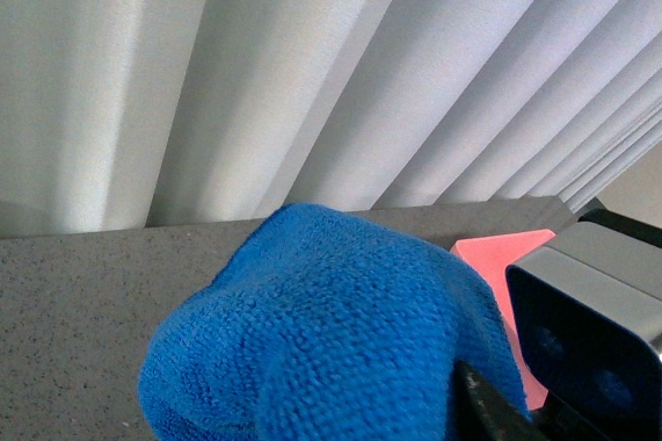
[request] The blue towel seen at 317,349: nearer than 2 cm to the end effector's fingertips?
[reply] no
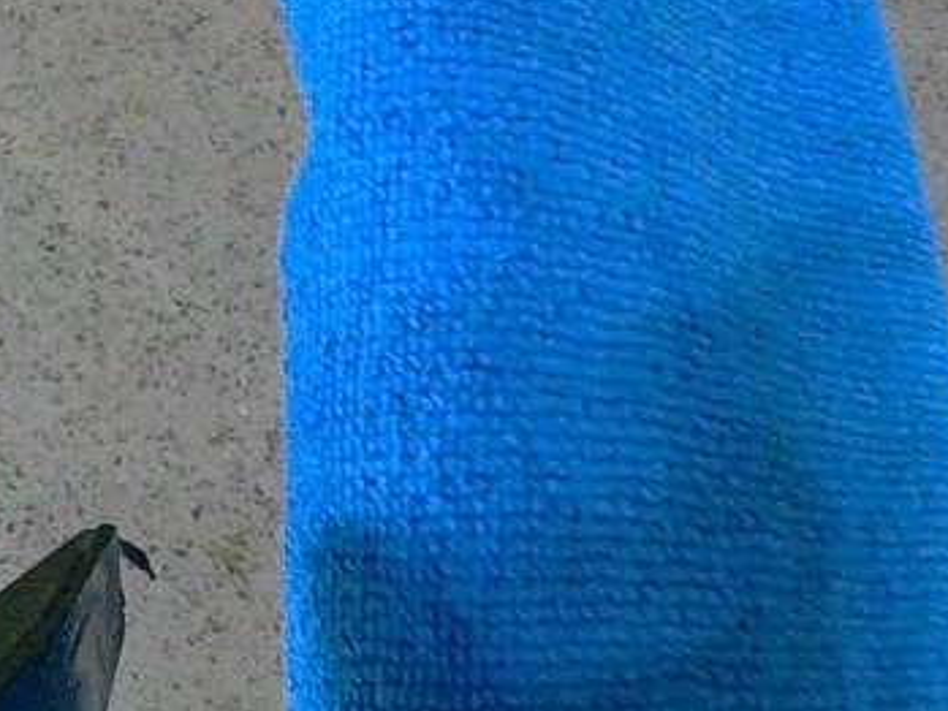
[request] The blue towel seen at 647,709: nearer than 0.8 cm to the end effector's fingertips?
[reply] no
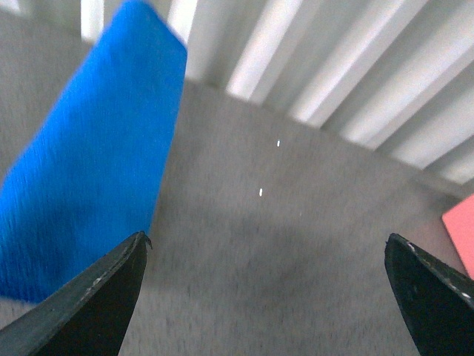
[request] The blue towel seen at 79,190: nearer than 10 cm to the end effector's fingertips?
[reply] no
